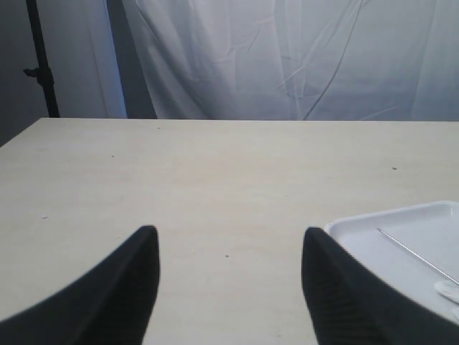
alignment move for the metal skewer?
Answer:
right 20.6 centimeters; down 15.4 centimeters
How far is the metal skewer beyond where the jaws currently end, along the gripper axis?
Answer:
~17.9 centimeters
